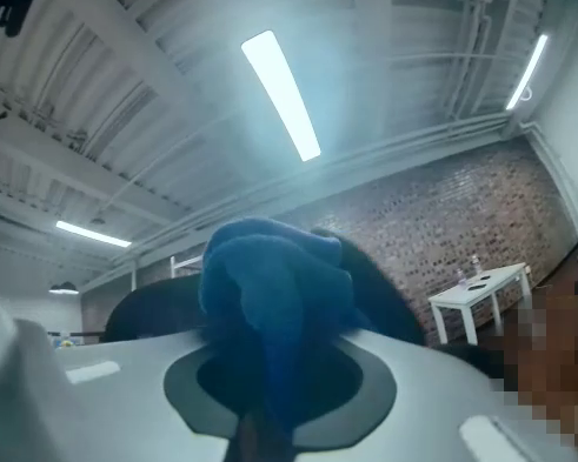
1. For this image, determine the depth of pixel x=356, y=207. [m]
2.225 m
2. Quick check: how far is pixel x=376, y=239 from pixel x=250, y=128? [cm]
194.0 cm
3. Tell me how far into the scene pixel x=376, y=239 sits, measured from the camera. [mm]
2040 mm
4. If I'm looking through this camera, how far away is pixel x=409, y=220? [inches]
77.4 in
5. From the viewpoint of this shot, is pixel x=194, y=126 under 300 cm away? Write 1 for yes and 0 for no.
1
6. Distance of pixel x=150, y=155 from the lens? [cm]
167.5 cm
